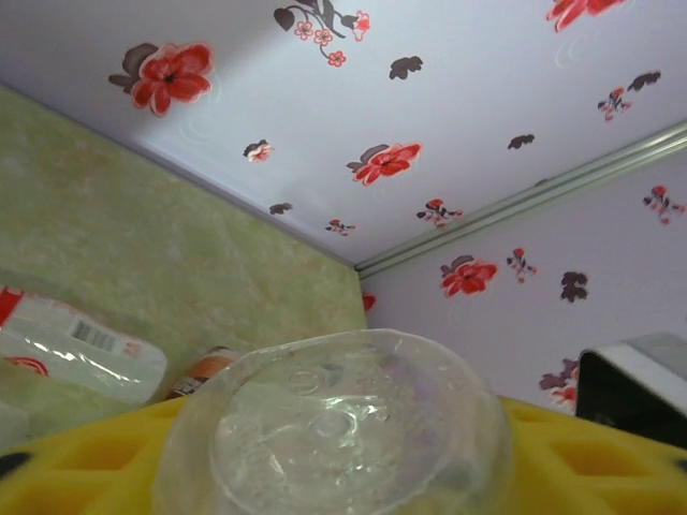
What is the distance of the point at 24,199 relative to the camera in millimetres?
401

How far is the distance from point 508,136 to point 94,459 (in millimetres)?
709

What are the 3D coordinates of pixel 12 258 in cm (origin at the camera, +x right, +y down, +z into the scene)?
(-29.6, 0.1, 37.3)

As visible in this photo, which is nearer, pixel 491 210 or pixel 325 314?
pixel 325 314

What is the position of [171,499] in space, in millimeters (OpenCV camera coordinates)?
(-28, 39, 68)

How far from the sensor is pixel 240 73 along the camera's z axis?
485 millimetres

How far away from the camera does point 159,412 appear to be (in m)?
0.08

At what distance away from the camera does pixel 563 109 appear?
637 mm

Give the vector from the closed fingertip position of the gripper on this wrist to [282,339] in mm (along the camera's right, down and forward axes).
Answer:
(-93, 95, 545)

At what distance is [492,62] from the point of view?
53.5cm

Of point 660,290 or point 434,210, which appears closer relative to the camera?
point 660,290

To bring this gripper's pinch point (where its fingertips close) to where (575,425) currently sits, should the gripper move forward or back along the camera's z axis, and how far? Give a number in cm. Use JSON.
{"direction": "back", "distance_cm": 2.1}

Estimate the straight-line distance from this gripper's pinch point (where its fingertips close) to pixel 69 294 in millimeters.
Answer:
405

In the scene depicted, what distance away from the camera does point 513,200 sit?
0.82 m

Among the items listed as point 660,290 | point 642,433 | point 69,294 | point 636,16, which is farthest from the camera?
point 660,290

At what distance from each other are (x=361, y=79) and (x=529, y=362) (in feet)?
1.82

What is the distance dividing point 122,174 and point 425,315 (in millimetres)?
615

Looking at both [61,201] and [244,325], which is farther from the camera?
[244,325]

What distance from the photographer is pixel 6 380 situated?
0.33 meters

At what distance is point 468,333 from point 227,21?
25.92 inches

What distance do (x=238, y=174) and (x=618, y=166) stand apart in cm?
66.2

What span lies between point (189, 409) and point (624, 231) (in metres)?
0.83

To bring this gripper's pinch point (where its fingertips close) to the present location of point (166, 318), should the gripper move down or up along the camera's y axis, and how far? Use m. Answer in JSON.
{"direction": "down", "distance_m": 0.040}

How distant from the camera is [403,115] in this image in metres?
0.59

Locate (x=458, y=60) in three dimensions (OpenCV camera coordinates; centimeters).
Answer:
(14.4, -24.6, 52.4)

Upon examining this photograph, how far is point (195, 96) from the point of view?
0.50 metres

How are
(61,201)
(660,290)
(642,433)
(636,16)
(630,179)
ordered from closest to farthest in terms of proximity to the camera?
1. (642,433)
2. (61,201)
3. (636,16)
4. (660,290)
5. (630,179)
